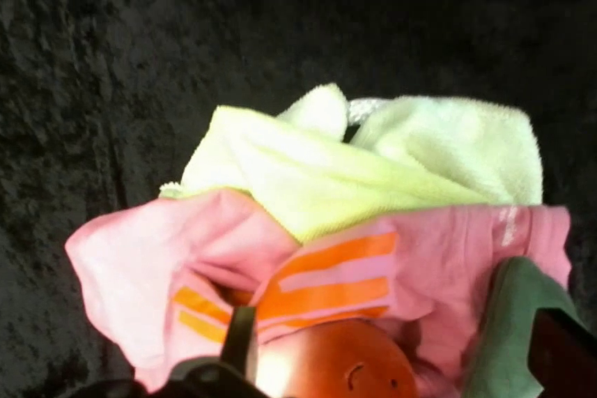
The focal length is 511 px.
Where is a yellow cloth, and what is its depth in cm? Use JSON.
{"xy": [333, 175], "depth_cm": 23.4}
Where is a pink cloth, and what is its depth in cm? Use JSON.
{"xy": [458, 244], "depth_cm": 22.8}
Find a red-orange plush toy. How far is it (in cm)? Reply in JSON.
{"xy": [340, 376], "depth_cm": 20.3}
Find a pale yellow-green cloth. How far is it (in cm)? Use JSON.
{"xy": [458, 142], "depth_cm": 26.1}
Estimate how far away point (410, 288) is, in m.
0.23
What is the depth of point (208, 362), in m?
0.12
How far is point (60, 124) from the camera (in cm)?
31.5
